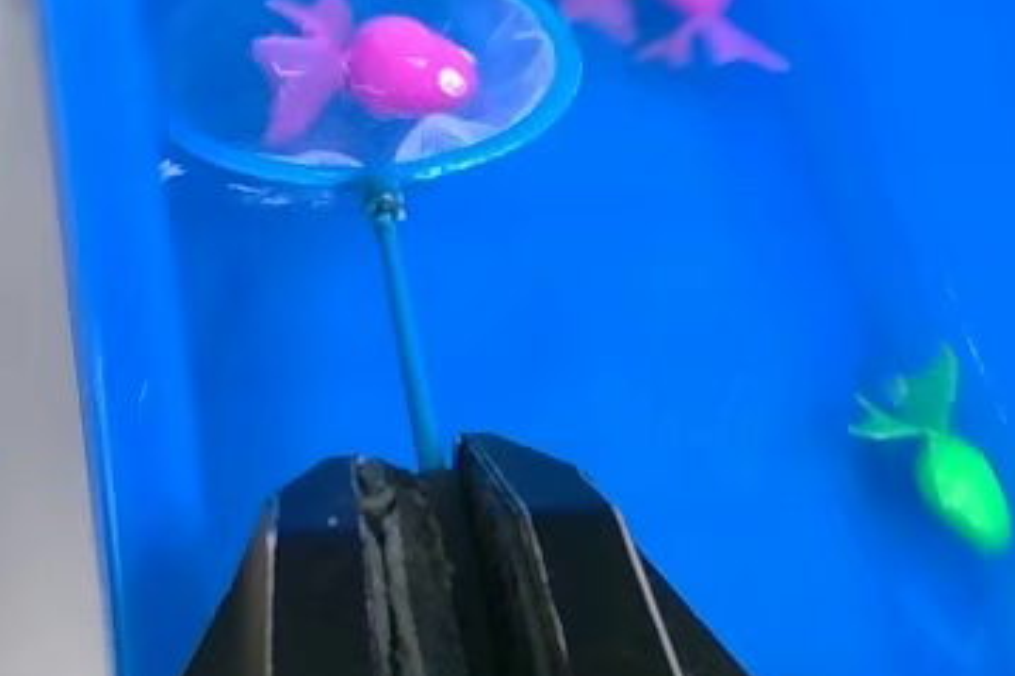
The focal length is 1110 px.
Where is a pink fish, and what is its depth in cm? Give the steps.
Position in the image: (397, 63)
Edges: (265, 72), (446, 37)
Size in pixels = √((446 − 265)² + (72 − 37)²) = 184 px
True size ≈ 3.1 cm
Distance from the camera = focal length × true size ÷ size in pixels = 1110 × 3.1 ÷ 184 = 18.7 cm
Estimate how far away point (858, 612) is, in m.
0.216
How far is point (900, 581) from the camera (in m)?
0.222
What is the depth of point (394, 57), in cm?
18.0
